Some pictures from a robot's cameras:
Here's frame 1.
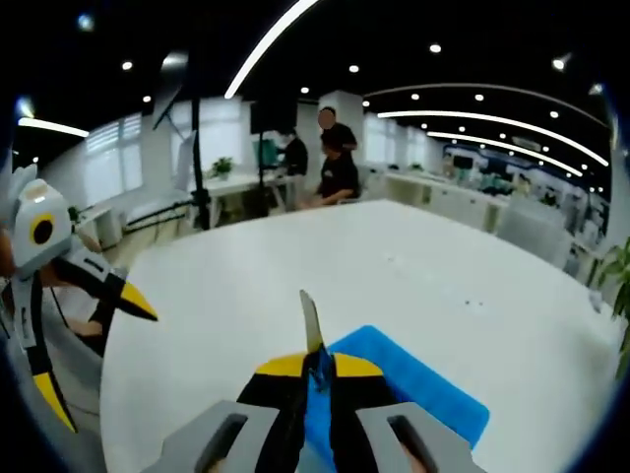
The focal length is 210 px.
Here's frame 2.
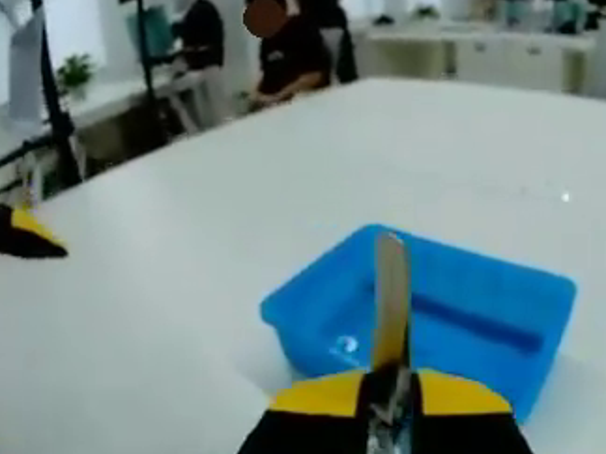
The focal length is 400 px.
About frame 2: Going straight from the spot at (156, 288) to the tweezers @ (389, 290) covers 0.34 m.
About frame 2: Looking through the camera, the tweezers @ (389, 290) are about 0.08 m away.
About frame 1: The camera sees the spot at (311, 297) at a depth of 0.34 m.
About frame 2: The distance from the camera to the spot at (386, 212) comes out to 0.43 m.
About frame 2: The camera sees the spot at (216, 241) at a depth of 0.43 m.
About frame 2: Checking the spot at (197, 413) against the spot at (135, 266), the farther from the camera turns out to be the spot at (135, 266).
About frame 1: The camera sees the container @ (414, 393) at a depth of 0.15 m.
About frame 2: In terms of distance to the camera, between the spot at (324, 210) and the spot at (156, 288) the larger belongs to the spot at (324, 210).
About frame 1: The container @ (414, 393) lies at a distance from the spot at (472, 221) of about 2.31 m.
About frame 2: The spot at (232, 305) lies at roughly 0.34 m from the camera.
